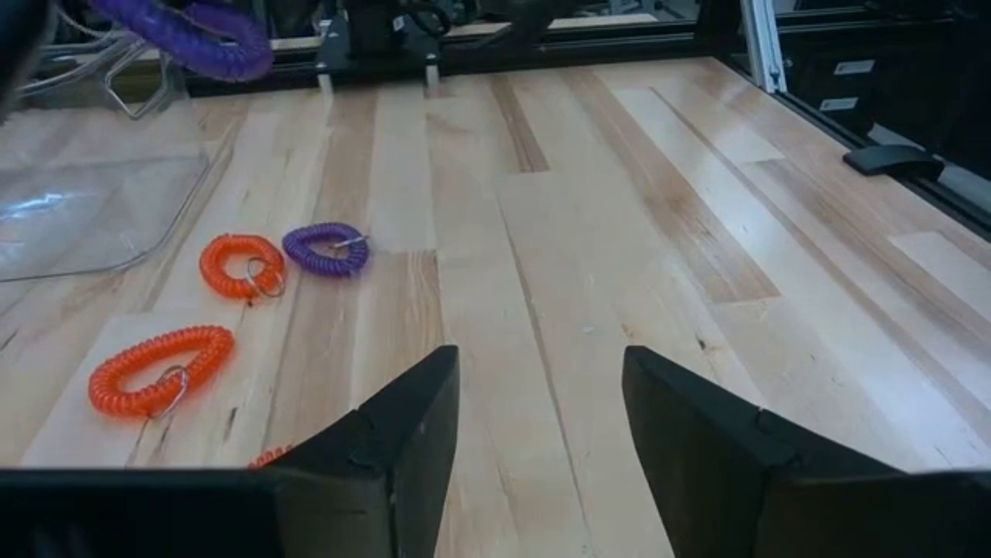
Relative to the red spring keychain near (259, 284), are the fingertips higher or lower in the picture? Lower.
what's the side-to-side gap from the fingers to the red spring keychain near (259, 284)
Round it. 6 in to the left.
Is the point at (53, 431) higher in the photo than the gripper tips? No.
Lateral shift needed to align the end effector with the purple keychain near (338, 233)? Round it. 4 in to the left.
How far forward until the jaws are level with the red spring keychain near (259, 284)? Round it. 6 in.
